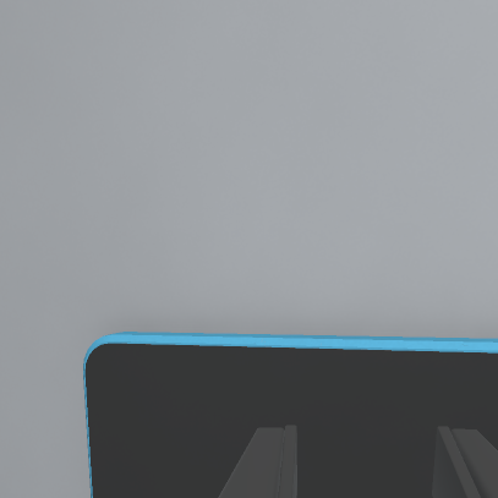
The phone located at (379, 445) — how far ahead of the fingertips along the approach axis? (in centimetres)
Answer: 1.8 centimetres
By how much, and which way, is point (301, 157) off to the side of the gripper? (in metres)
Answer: 0.013 metres left
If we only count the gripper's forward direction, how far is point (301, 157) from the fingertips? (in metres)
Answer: 0.045 metres
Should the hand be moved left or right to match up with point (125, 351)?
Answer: left
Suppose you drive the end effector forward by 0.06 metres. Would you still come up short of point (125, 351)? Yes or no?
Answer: no
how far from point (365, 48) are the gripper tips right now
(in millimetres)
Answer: 91 millimetres
